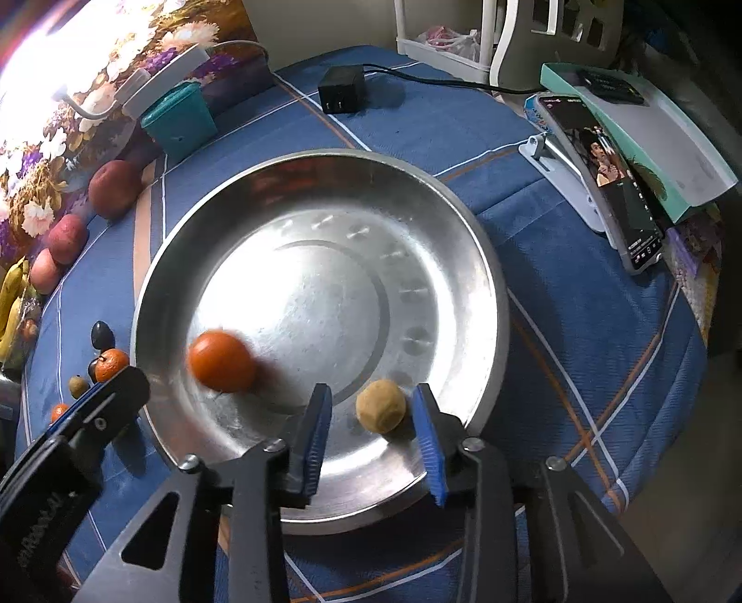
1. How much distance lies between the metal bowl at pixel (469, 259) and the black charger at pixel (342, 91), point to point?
Roughly 22.5cm in a straight line.
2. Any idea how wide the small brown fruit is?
About 2.7cm.
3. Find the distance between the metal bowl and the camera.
14.7cm or so.
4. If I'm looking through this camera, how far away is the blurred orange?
13.9cm, roughly.
